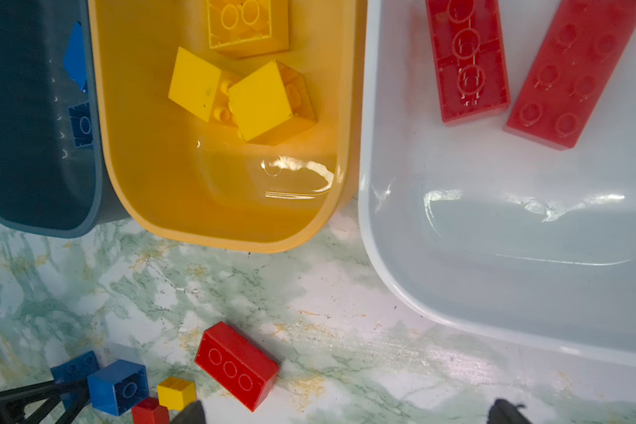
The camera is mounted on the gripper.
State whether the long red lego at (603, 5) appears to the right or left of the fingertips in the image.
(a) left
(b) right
b

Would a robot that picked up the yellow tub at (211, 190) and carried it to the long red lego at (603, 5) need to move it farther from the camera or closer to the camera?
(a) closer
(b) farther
a

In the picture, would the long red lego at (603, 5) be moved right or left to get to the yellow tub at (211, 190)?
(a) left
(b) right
a

